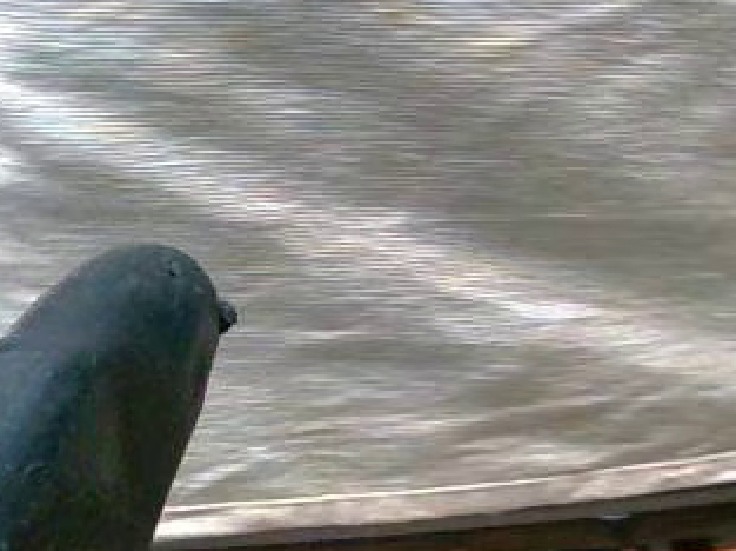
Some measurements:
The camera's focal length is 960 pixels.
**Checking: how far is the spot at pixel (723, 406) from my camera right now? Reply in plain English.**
32.6cm, roughly.

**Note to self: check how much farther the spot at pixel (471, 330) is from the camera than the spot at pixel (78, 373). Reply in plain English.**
Around 23.1cm, I think.

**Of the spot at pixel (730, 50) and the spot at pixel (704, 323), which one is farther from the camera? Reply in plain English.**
I'd go with the spot at pixel (704, 323).

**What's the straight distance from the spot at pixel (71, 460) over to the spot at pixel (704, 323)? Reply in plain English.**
Roughly 27.7cm.

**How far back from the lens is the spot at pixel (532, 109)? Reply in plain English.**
That's 26.9cm.

